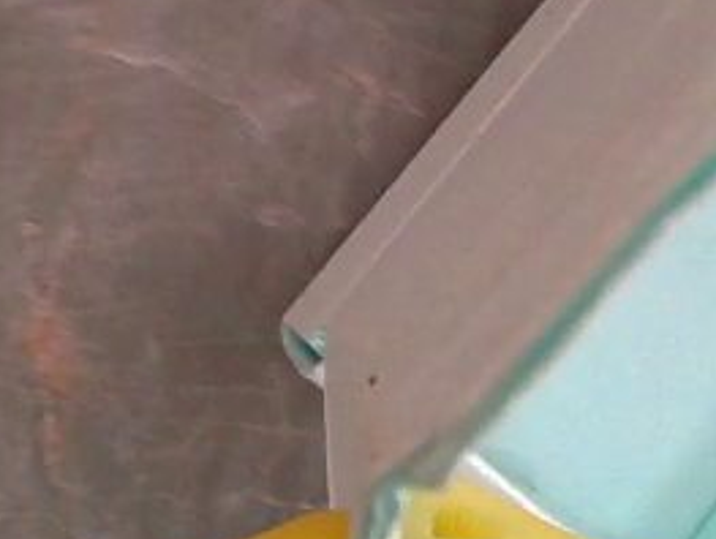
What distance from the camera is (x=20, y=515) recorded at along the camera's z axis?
21.7 cm

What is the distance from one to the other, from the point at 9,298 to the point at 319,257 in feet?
0.207

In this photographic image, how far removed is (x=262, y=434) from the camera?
0.224 m

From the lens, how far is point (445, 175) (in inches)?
8.32

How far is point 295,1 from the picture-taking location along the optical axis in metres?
0.224

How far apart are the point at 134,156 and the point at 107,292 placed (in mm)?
28

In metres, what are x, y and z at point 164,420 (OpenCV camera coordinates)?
(-0.039, 0.030, 0.221)

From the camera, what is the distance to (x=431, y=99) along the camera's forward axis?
0.229m

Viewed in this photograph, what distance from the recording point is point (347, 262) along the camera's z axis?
22.1 centimetres

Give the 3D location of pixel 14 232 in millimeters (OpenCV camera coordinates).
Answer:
(-69, -8, 216)

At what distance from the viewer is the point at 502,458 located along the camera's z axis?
0.226 metres

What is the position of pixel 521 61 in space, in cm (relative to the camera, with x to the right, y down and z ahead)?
(3.4, -4.3, 21.9)

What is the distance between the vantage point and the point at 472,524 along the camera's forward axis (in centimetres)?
8.3

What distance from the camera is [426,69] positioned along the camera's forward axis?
0.750 feet

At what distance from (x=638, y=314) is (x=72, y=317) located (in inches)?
4.64
